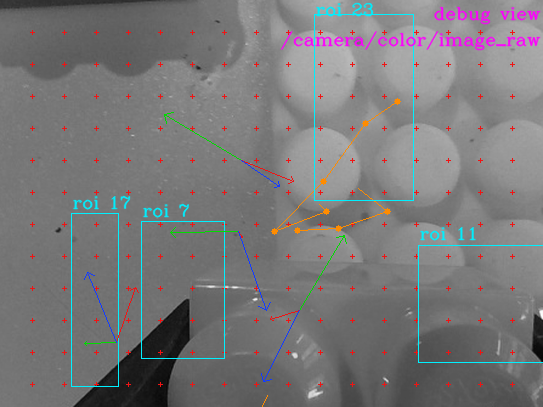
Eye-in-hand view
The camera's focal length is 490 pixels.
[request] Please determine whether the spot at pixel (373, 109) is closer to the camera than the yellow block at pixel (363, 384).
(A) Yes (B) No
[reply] (B) No
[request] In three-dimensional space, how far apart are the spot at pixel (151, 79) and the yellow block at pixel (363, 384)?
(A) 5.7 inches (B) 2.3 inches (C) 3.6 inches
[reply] (A) 5.7 inches
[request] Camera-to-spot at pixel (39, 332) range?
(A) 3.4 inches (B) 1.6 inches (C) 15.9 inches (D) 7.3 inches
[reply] (D) 7.3 inches
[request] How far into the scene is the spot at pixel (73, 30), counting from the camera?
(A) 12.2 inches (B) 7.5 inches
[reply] (B) 7.5 inches
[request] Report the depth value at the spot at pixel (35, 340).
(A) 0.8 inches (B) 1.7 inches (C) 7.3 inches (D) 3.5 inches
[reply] (C) 7.3 inches
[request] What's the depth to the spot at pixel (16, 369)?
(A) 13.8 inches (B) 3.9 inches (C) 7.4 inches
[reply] (C) 7.4 inches
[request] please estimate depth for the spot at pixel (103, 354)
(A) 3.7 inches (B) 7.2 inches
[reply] (B) 7.2 inches
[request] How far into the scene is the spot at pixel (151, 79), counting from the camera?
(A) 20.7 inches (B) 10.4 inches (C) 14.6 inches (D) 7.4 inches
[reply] (D) 7.4 inches
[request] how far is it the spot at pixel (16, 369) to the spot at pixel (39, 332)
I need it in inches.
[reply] 0.7 inches
